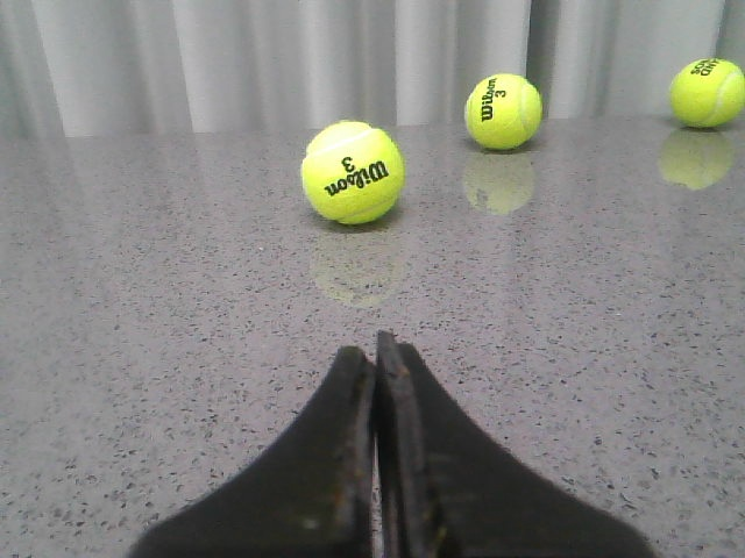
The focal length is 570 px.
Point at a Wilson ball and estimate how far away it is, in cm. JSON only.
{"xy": [352, 172], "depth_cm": 35.7}
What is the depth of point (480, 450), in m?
0.08
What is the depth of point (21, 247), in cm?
38.2
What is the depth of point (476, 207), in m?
0.41
